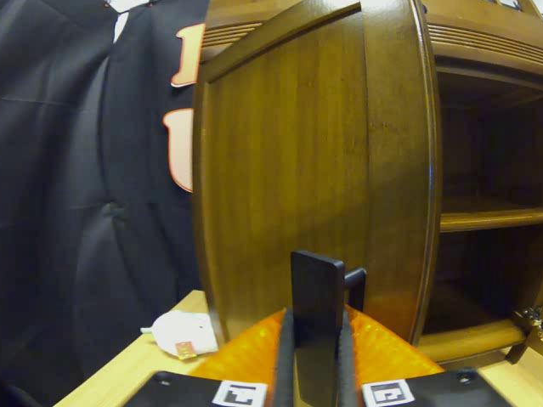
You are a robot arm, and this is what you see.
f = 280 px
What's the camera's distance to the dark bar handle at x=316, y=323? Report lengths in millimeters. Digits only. 114
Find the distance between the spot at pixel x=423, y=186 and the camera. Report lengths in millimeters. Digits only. 107
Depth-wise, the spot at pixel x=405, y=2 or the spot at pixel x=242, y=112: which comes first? spot at pixel x=405, y=2
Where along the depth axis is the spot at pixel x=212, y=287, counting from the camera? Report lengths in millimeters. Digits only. 347
